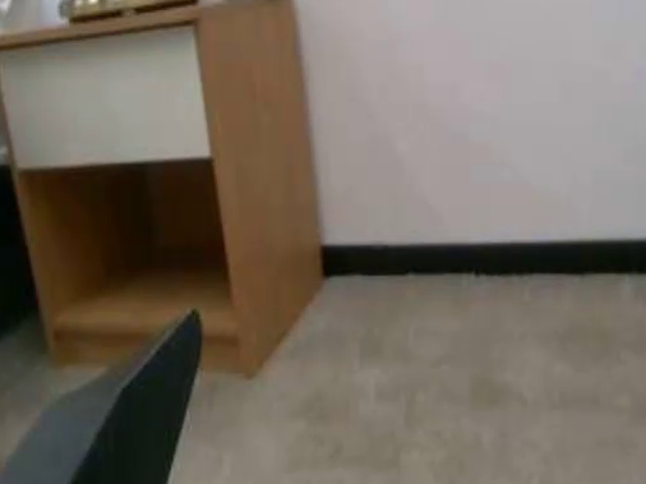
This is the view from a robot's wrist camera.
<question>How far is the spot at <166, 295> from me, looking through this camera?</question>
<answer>114.1cm</answer>
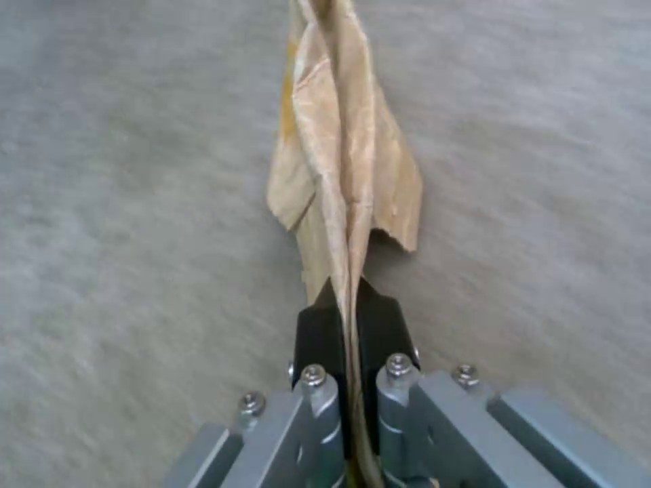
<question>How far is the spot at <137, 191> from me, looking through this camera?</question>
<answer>18.2cm</answer>
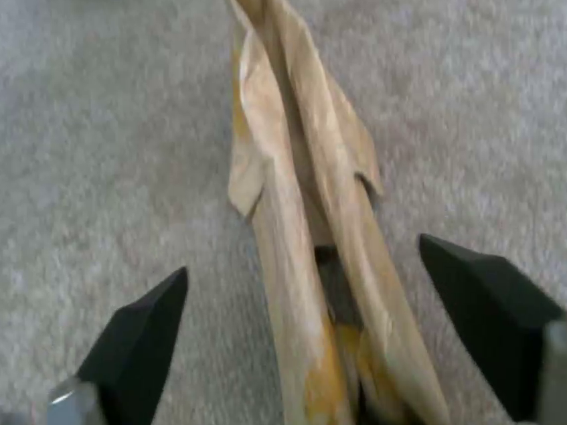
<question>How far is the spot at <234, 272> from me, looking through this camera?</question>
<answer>16.5cm</answer>
